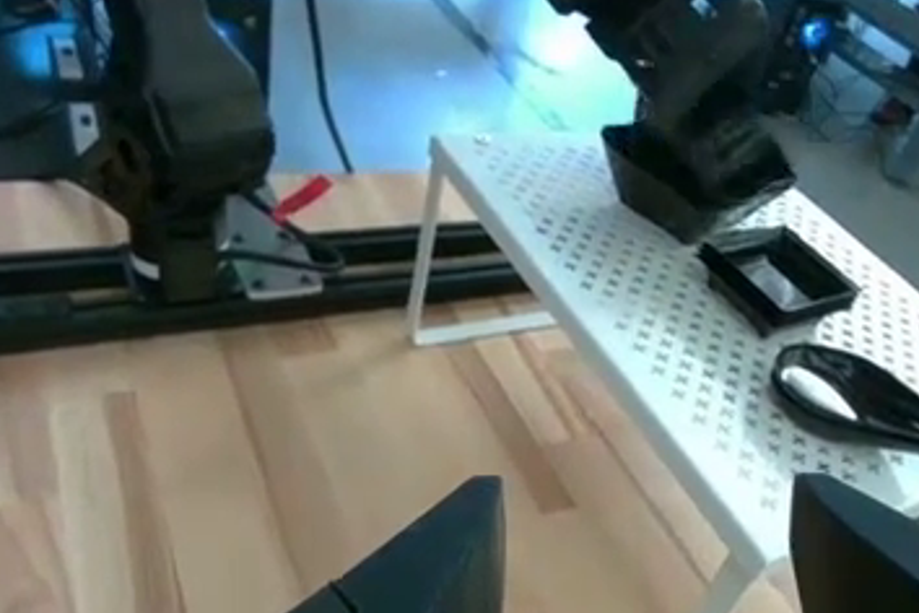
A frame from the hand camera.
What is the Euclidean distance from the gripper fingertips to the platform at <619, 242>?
357 millimetres

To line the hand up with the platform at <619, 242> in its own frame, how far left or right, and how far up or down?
right by 5 millimetres; down by 38 millimetres

